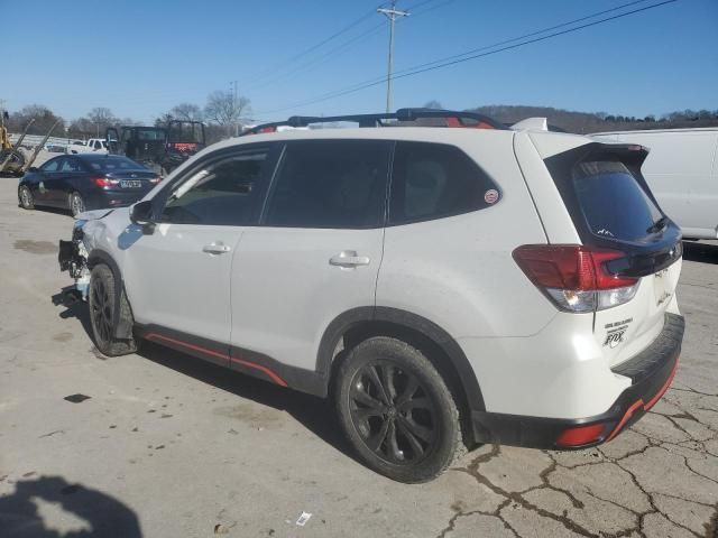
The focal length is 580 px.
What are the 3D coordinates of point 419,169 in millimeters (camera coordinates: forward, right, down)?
(2953, 308, -509)

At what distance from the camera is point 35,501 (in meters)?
2.83

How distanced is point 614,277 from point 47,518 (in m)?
2.81

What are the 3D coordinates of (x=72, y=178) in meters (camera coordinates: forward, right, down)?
(12.99, -6.47, -2.04)

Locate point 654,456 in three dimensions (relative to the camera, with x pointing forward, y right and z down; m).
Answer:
(3.34, 1.72, 1.09)

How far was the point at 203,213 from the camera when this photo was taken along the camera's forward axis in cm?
393

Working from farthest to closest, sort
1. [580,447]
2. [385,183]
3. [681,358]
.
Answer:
[681,358]
[385,183]
[580,447]

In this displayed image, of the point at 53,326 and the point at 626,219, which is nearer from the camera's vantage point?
the point at 626,219

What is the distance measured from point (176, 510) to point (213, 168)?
2209mm

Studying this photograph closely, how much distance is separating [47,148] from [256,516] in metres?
61.5

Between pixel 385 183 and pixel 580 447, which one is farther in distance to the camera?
pixel 385 183

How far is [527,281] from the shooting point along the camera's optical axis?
248 centimetres

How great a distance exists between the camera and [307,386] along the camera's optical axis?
3.31m

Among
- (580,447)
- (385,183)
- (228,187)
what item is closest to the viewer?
(580,447)

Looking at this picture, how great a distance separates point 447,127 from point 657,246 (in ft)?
3.98

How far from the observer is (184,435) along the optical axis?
11.6 feet

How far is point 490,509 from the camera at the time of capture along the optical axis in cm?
284

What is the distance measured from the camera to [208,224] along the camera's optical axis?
3.81 meters

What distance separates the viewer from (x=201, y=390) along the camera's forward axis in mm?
4223

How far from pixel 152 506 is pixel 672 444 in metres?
2.99

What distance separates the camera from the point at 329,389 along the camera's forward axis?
11.0 ft

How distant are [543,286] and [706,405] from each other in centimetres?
248

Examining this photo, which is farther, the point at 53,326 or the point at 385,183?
the point at 53,326
